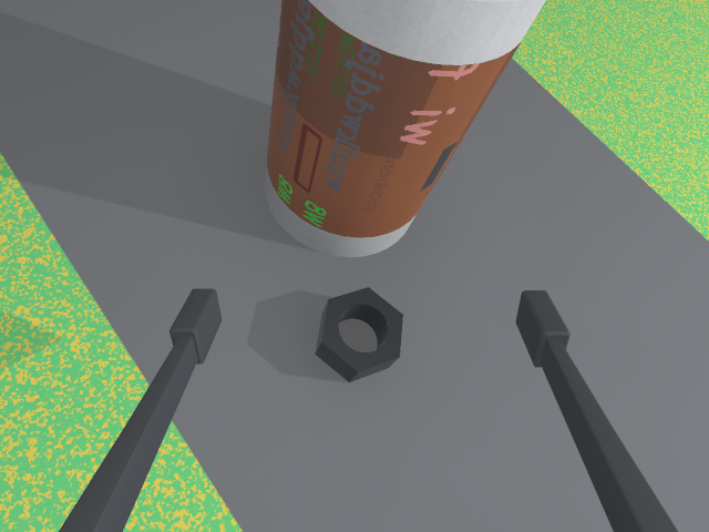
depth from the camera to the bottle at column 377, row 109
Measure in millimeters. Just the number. 116
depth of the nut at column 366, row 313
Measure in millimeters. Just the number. 165
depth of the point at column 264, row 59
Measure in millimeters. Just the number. 219
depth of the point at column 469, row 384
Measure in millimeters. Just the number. 169
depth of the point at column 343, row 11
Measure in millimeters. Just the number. 99
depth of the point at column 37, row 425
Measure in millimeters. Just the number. 135
